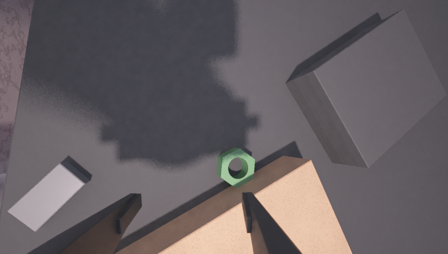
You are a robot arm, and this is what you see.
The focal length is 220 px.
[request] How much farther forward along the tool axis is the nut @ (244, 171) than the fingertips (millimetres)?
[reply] about 85 millimetres
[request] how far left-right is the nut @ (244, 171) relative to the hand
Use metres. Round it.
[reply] right by 0.04 metres
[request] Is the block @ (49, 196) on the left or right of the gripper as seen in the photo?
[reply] left
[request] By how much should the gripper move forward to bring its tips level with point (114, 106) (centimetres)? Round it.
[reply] about 8 centimetres
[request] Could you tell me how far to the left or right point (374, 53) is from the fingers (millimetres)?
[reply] right by 169 millimetres
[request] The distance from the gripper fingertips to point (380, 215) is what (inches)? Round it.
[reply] about 10 inches
